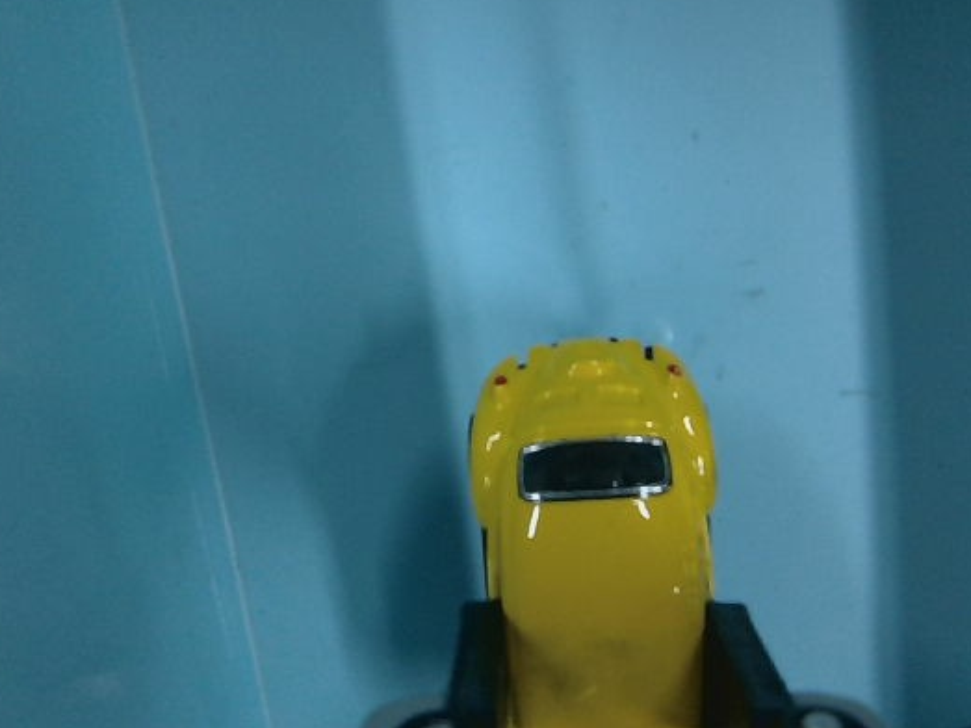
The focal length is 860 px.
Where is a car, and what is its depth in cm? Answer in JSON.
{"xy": [593, 444], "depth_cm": 14.9}
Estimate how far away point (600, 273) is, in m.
0.20
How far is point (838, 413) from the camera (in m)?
0.20
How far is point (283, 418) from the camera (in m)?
0.21
